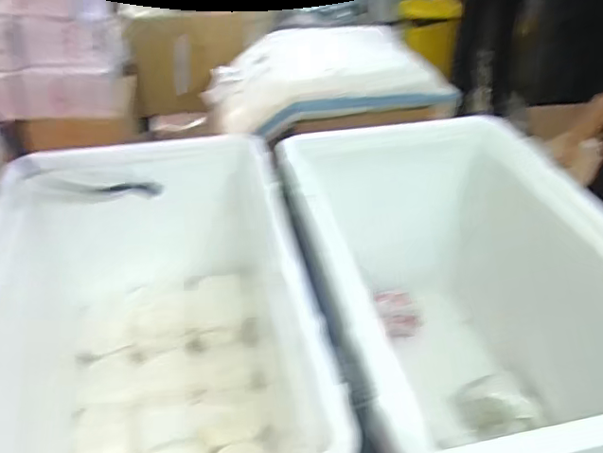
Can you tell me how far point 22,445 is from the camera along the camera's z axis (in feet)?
1.84

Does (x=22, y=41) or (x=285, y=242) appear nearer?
(x=285, y=242)

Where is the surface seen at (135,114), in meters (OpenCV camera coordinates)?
(-0.579, -0.392, 1.923)

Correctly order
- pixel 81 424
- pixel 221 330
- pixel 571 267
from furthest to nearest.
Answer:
pixel 221 330
pixel 81 424
pixel 571 267

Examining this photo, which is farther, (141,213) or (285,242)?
(141,213)

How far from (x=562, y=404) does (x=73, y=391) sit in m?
0.61

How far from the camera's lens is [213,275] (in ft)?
2.59

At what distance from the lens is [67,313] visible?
721 mm

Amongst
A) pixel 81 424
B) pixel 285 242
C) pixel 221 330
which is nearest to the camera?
pixel 285 242

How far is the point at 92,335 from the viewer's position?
74.5 cm

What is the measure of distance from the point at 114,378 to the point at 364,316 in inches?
17.49

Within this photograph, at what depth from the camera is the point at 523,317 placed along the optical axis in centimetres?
70.4

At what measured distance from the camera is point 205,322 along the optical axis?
0.79 metres

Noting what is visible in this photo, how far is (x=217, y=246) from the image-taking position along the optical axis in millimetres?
778

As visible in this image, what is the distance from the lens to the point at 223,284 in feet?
2.60

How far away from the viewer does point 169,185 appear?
738 mm

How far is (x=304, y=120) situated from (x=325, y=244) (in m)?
1.00

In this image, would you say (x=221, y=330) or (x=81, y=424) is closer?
(x=81, y=424)

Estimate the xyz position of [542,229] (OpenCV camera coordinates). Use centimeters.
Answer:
(28.6, 0.4, 65.2)

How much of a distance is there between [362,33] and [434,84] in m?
0.24

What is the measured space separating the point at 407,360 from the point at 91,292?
2.046ft

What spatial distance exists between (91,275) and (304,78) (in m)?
0.87

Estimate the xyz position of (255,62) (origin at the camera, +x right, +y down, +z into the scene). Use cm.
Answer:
(-13.1, -46.5, 155.8)
